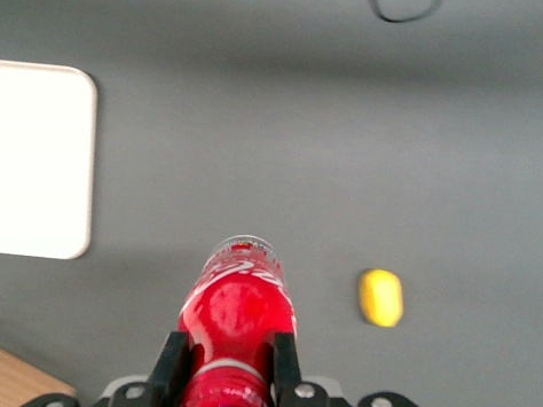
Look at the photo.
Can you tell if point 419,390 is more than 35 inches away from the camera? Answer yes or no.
no
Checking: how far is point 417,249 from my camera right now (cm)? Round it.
around 64 centimetres
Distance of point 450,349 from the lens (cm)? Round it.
around 66 centimetres
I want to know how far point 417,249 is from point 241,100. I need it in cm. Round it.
around 33 centimetres
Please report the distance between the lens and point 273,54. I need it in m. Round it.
around 0.60 metres
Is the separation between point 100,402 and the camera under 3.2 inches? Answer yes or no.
no
